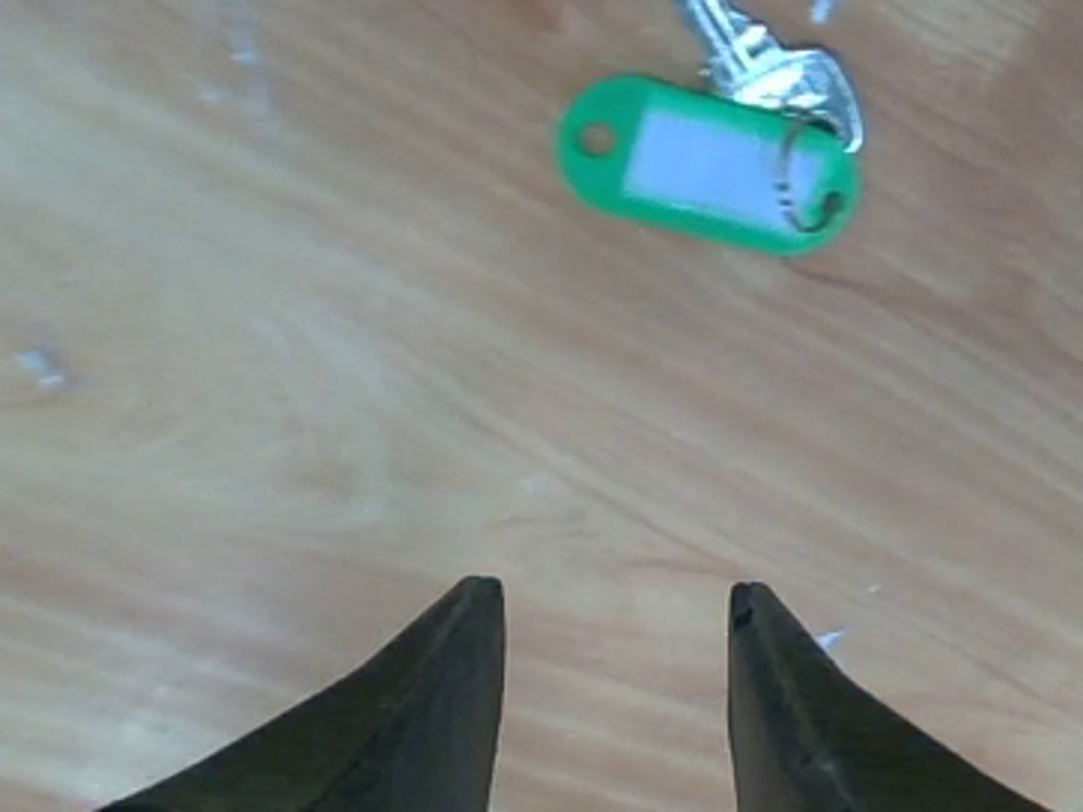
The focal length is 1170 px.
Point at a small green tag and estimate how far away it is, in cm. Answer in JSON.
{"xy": [660, 153], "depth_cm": 18.1}
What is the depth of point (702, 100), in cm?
17.7
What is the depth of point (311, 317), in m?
0.191
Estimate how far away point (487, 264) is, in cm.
19.0
